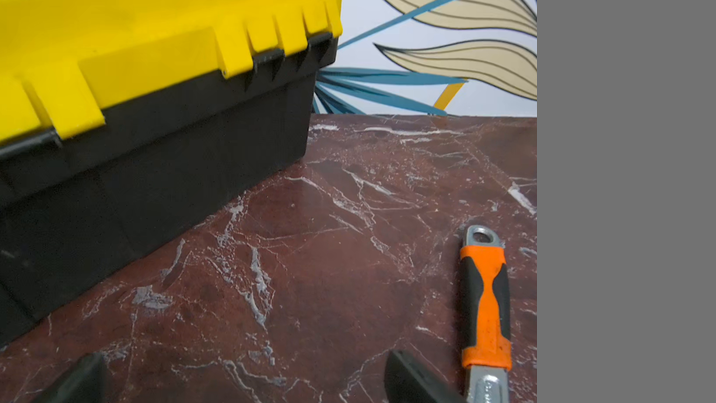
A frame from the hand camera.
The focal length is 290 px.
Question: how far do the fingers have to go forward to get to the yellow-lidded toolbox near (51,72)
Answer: 81 mm

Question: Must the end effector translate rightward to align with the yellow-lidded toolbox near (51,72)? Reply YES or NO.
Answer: NO

